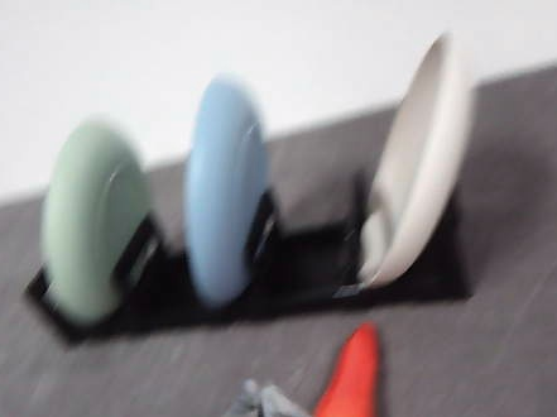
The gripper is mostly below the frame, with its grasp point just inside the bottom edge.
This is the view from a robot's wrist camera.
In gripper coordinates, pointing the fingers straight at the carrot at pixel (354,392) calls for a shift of 0.063 m to the right and 0.129 m down.
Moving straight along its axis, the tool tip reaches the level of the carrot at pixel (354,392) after 0.215 m.
